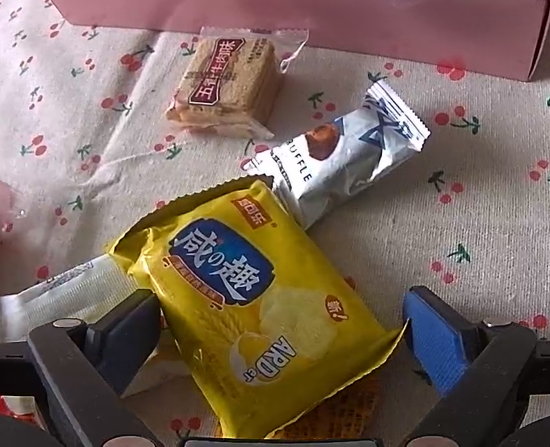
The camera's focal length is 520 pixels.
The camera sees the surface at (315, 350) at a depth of 130 millimeters.
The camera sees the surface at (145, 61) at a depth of 244 millimeters.
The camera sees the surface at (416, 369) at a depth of 141 millimeters.
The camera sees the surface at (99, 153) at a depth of 221 millimeters.
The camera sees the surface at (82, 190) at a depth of 212 millimeters.
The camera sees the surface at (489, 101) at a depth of 189 millimeters.
